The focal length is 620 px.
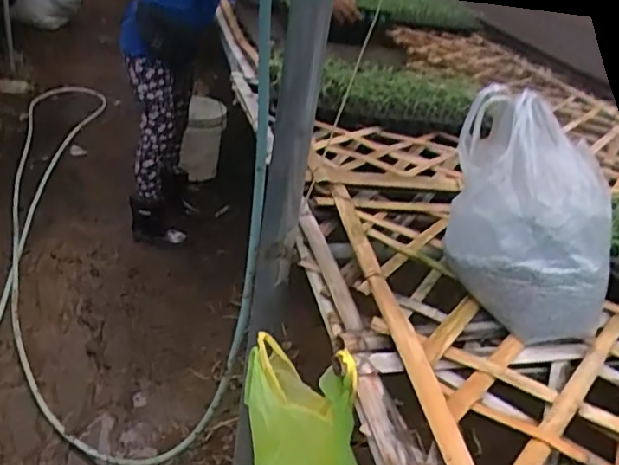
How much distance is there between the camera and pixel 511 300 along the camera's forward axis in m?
0.91

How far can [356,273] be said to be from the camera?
1.04 meters

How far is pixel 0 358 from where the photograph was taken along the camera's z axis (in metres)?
2.22

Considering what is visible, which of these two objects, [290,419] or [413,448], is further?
[290,419]

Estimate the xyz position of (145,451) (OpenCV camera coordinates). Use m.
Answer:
(-0.498, 0.663, 1.875)

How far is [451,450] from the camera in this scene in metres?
0.69

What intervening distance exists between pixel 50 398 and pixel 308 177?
132.1 centimetres

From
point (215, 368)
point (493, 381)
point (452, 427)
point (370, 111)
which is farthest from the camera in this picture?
point (215, 368)

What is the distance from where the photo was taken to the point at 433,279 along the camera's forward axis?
3.682 ft

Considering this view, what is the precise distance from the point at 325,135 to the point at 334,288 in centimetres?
65.0

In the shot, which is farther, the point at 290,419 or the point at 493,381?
the point at 290,419

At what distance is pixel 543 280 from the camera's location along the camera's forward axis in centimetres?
88.4

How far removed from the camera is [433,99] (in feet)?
6.03

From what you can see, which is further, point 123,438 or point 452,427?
point 123,438

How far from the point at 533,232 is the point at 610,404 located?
0.848 ft

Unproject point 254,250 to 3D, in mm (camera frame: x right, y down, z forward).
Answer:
(-111, 36, 1246)

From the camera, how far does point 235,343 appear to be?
138.6 cm

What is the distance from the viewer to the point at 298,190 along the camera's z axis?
1130 mm

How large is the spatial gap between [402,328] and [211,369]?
1510mm

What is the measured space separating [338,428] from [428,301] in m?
0.31

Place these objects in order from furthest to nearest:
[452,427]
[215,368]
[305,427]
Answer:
[215,368] > [305,427] > [452,427]

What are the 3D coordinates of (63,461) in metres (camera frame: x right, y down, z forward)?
(-0.713, 0.662, 1.791)

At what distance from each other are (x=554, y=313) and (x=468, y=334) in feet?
0.41
